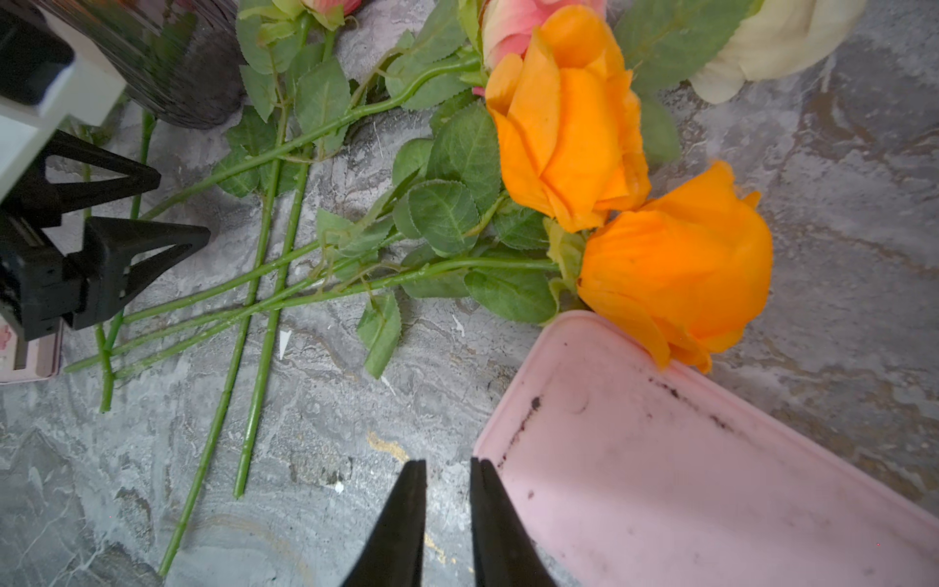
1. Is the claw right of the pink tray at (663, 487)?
No
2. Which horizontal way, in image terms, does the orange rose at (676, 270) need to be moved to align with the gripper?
left
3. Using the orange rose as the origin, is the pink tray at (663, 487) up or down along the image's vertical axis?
down
